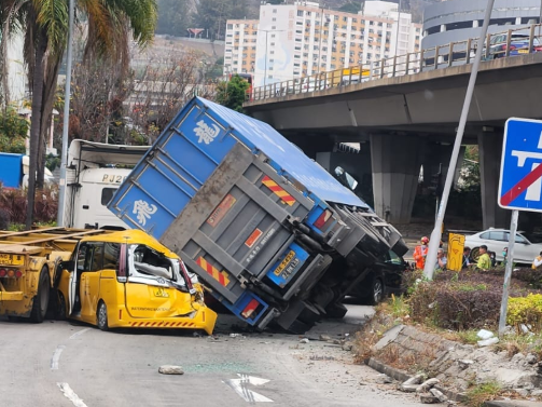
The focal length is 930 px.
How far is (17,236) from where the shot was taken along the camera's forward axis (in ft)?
59.0

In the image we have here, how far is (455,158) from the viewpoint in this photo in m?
22.8

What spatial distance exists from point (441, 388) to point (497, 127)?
37.8 meters

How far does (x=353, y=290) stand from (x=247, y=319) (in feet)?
25.6

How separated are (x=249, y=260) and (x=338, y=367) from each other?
3.28m

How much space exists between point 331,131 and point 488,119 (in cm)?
2409

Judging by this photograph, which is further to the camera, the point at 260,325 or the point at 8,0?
the point at 8,0

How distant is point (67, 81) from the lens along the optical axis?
31027 mm

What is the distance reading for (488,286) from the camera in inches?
538

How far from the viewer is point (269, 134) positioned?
19581 millimetres

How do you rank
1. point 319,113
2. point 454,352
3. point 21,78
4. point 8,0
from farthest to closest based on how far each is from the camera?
point 21,78
point 319,113
point 8,0
point 454,352

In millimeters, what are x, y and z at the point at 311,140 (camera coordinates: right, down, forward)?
(3110, -4749, 70752)

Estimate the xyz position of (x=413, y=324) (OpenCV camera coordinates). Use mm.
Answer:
(1964, 1666, 12880)

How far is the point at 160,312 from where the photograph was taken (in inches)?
583

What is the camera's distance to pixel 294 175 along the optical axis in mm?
15580

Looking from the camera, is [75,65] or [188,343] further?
[75,65]

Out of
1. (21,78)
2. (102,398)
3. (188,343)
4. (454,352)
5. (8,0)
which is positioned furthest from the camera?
(21,78)

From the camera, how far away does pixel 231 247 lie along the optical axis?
15319 mm

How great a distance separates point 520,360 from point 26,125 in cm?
4454

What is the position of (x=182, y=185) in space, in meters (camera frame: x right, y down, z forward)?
(-1.50, -0.31, 15.75)

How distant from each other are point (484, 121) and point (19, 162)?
65.2 ft

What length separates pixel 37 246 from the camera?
663 inches

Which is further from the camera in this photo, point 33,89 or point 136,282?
point 33,89
